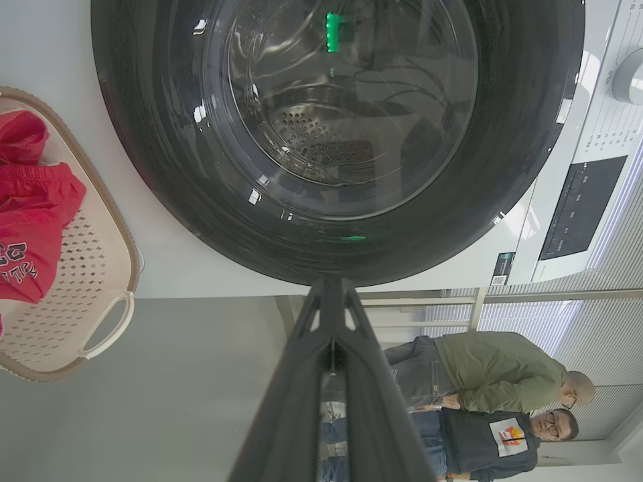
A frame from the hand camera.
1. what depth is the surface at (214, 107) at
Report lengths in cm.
It's 40.1 centimetres away.
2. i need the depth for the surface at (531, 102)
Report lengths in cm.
30.0 centimetres.
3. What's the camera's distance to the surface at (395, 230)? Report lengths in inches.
Its depth is about 16.4 inches.
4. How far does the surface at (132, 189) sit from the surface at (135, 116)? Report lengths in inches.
I'd say 4.7 inches.
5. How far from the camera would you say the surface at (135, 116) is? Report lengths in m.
It's roughly 0.347 metres from the lens.
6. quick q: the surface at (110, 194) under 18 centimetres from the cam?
No.
